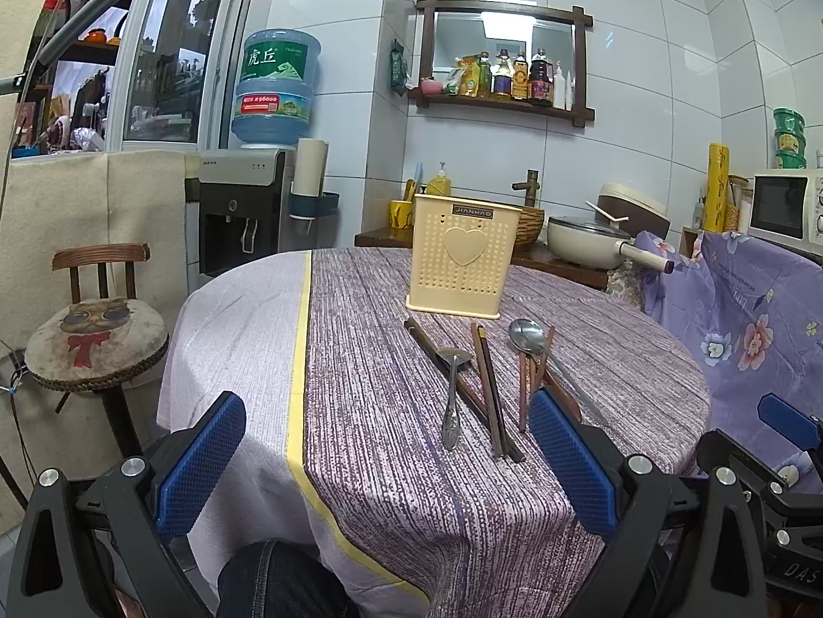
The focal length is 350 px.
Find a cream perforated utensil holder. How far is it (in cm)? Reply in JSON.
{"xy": [461, 240], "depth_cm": 44.7}
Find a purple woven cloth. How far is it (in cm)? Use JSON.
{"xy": [490, 538], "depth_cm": 16.3}
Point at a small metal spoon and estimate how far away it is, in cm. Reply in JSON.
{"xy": [455, 358], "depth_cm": 32.9}
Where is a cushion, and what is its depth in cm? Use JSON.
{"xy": [96, 345], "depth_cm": 44.9}
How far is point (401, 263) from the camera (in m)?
0.742
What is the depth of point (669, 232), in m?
1.149
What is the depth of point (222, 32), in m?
0.906
